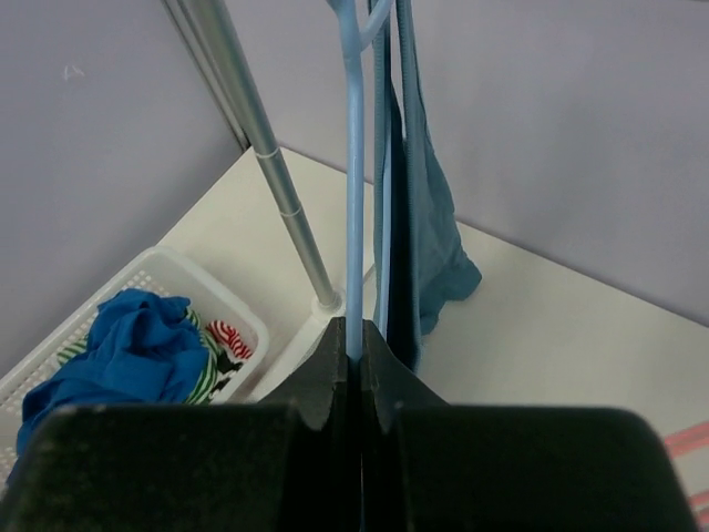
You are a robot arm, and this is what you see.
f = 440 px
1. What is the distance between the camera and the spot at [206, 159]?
About 83.8 cm from the camera.
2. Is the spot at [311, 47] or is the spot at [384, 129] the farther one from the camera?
I'd go with the spot at [311, 47].
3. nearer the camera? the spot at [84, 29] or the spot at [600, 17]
Closer: the spot at [600, 17]
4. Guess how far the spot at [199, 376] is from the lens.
That's 51.6 cm.
